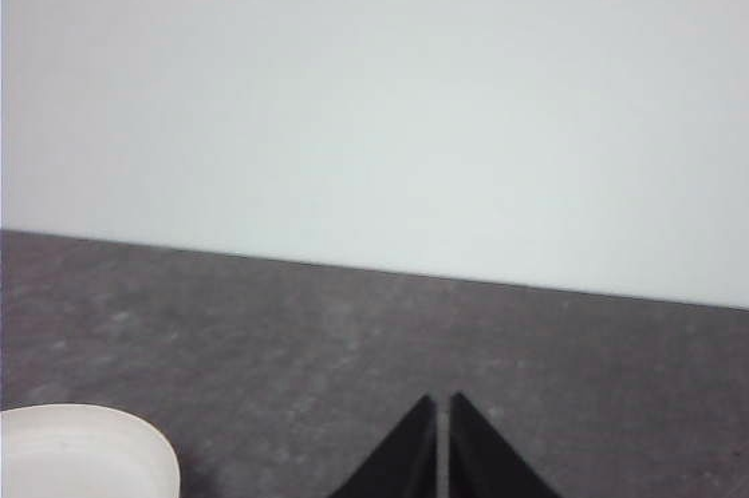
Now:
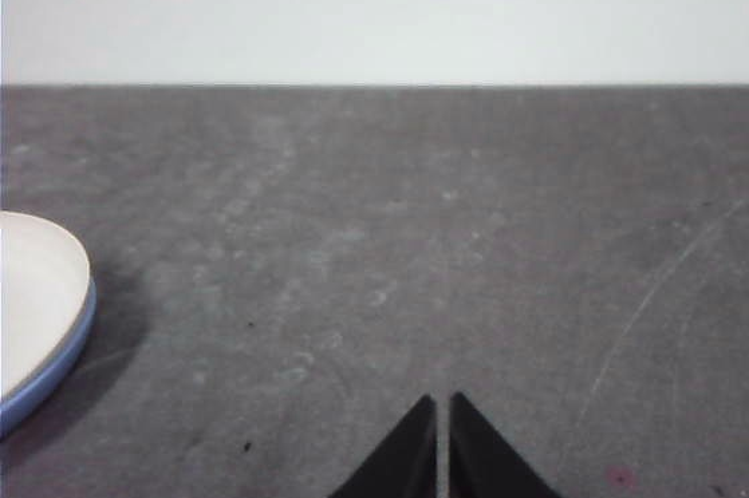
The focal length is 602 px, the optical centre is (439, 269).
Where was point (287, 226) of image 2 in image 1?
[347, 432]
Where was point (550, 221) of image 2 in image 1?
[587, 455]
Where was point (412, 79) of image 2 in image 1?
[468, 274]
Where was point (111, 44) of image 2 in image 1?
[211, 219]
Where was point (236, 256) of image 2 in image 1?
[299, 461]
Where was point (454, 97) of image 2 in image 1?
[505, 296]
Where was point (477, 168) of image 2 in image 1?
[522, 382]
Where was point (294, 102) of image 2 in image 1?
[361, 287]
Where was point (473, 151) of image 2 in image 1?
[520, 363]
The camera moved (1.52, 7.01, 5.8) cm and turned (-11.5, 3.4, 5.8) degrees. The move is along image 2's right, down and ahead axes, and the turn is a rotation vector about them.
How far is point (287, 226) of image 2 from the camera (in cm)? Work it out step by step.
Same point in image 1: (347, 432)
Lens distortion: small
Corrected for the turn = (347, 432) rotated by (11.5, -3.4, -5.8) degrees = (324, 318)
Parallax in y = 318 − 226 = 92 px
Pixels from centre = 318 − 269 = 49 px
Depth = (focal length × move down − pixels from centre × move ahead) ÷ parallax = (602 × 7.01 − 49 × 5.8) ÷ 92 = (4220.02 − 284.2) ÷ 92 = 3935.82 ÷ 92 = 42.8 cm
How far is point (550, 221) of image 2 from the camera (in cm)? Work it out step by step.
Same point in image 1: (587, 455)
Lens distortion: small
Corrected for the turn = (587, 455) rotated by (11.5, -3.4, -5.8) degrees = (556, 314)
Parallax in y = 314 − 221 = 93 px
Pixels from centre = 314 − 269 = 45 px
Depth = (focal length × move down − pixels from centre × move ahead) ÷ parallax = (602 × 7.01 − 45 × 5.8) ÷ 93 = (4220.02 − 261) ÷ 93 = 3959.02 ÷ 93 = 42.6 cm
